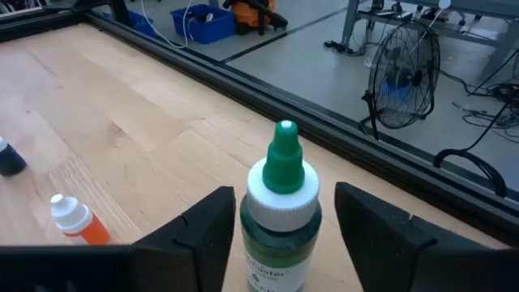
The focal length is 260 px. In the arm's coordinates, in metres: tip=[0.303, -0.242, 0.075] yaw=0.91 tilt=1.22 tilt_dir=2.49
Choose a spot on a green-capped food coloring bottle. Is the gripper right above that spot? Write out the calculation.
Green-capped food coloring bottle: pixel (283, 212)
Going straight down, the gripper lands at: (287, 192)
Error right in the picture ~ -0.003 m
Error up in the picture ~ -0.016 m
Picture right, in the arm's axes = (cos(yaw), sin(yaw)) = (cos(0.91), sin(0.91)) = (0.614, 0.790)
Picture up, in the arm's axes = (-sin(yaw), cos(yaw)) = (-0.790, 0.614)
Move = error right * picture right + error up * picture up = -0.003 * (0.614, 0.790) + (-0.016) * (-0.790, 0.614) = (0.011, -0.012) m
Target = tip + move = (0.303, -0.242) + (0.011, -0.012) = (0.314, -0.254) m
Distance to move = sqrt(0.011**2 + (-0.012)**2) = 0.016 m
Lined up (within 0.02 m)? 0.016 < 0.02, so yes
